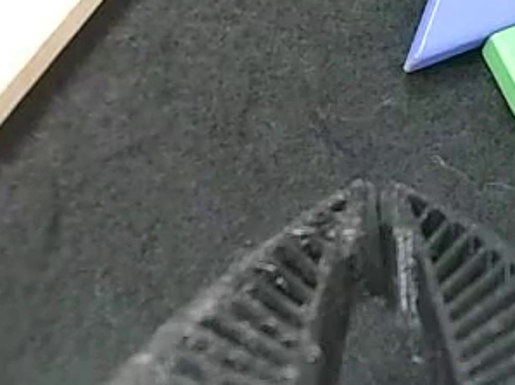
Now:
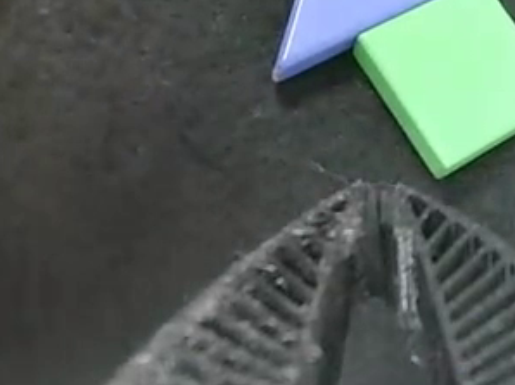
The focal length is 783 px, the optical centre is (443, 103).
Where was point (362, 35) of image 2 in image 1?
[493, 35]
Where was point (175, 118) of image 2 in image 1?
[309, 97]
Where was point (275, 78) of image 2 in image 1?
[406, 68]
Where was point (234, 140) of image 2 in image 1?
[361, 125]
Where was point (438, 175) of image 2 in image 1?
out of view
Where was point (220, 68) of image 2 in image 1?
[354, 52]
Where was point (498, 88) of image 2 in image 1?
out of view
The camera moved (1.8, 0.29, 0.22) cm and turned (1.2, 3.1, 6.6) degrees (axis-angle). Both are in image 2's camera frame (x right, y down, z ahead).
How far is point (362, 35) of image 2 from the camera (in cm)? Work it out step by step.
Match in image 1: (493, 35)
Lens distortion: small
Corrected for the turn = (493, 35) rotated by (-1.2, -3.1, -6.6) degrees = (443, 49)
Shift in x = 443 - 362 = 81 px
Pixels from centre = 443 - 443 = 0 px
Depth = (focal length * move right - pixels from centre * move ahead) / shift = (783 * 1.8 - 0 * 0.22) / 81 = (1409.4 - 0) / 81 = 1409.4 / 81 = 17.4 cm
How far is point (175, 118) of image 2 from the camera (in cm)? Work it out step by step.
Match in image 1: (309, 97)
Lens distortion: small
Corrected for the turn = (309, 97) rotated by (-1.2, -3.1, -6.6) degrees = (266, 131)
Shift in x = 266 - 175 = 91 px
Pixels from centre = 266 - 443 = -177 px
Depth = (focal length * move right - pixels from centre * move ahead) / shift = (783 * 1.8 - (-177) * 0.22) / 91 = (1409.4 - (-38.94)) / 91 = 1448.34 / 91 = 15.9 cm
